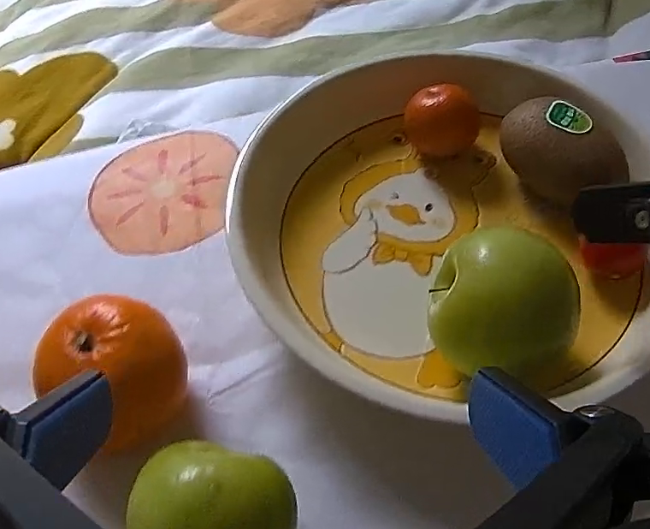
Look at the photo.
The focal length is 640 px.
The surface at (631, 364) is how far from the camera? Give it in cm.
Answer: In camera coordinates, the surface at (631, 364) has a depth of 20.8cm.
Tell me the distance from the viewpoint to the surface at (144, 173). Give it in cm.
Answer: The surface at (144, 173) appears at a camera distance of 32.5cm.
Measure how much further back the surface at (296, 424) is relative to the surface at (142, 520). Give it in cm.
Answer: The surface at (296, 424) is more remote from the camera than the surface at (142, 520) by 5.9cm.
Is the separation between the surface at (365, 175) and the camera under 14cm? True or false?
Answer: False.
How much distance separates the camera from the surface at (48, 46)? Give it in cm.
Answer: The scene depth at the surface at (48, 46) is 71.9cm.
What's the distance to the surface at (109, 355) from the camera position? Give it in cm.
Answer: The surface at (109, 355) is at a depth of 21.0cm.
